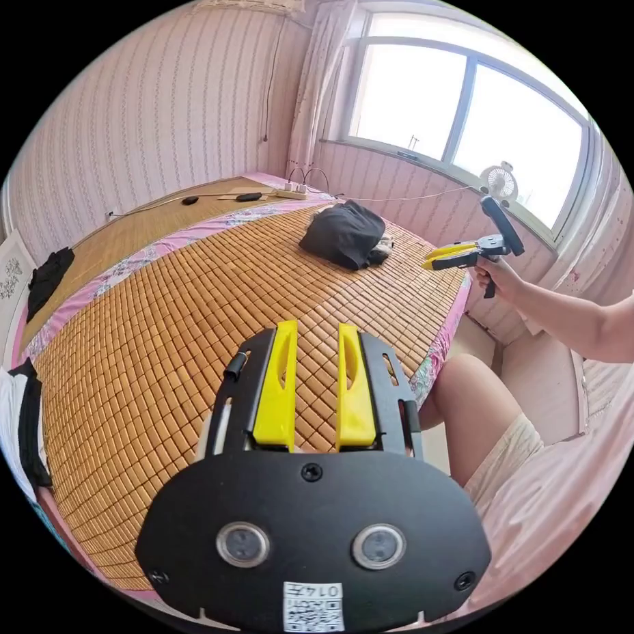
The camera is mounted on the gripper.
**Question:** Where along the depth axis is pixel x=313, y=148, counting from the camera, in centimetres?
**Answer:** Around 154.5 cm.

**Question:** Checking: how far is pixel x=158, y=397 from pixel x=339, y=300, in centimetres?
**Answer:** I get 54.4 cm.

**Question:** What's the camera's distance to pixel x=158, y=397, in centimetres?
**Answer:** It's roughly 31.9 cm from the lens.

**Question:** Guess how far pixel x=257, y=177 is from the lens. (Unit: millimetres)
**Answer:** Looks like 1493 mm.

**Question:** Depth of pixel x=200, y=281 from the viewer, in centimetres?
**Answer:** The camera is 56.7 cm from pixel x=200, y=281.

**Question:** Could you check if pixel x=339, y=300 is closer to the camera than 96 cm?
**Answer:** yes

